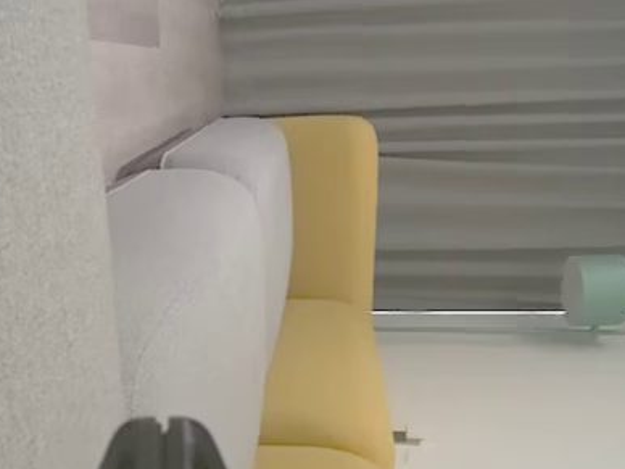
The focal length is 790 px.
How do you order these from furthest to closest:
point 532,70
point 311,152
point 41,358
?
1. point 532,70
2. point 311,152
3. point 41,358

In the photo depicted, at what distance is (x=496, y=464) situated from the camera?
2347mm

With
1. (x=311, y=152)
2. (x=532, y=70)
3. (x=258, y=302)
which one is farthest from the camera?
(x=532, y=70)

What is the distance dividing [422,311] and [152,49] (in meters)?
2.093

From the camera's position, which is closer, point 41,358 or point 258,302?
point 41,358

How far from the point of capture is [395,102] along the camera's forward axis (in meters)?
3.700

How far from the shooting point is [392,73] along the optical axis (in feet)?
12.053

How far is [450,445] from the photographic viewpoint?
2465 mm

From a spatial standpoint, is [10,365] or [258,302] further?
[258,302]

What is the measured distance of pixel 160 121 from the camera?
232.6 cm

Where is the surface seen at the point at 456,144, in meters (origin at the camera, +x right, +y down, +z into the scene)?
(0.603, -0.372, 3.733)

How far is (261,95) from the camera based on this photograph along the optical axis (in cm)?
369.1

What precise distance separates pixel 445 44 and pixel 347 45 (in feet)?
1.320

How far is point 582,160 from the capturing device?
146.70 inches

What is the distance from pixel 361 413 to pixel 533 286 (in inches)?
82.06

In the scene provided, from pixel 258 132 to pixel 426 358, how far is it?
4.209 feet

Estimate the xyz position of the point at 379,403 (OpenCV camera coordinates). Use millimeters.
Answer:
(174, 440, 2086)

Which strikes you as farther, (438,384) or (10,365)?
(438,384)

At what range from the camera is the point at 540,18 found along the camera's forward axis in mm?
3614

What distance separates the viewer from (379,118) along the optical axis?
370.4 cm

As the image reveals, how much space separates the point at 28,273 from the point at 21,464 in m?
0.066

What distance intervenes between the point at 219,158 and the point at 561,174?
2.236m

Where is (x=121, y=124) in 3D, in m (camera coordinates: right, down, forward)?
(-0.442, -0.255, 1.860)
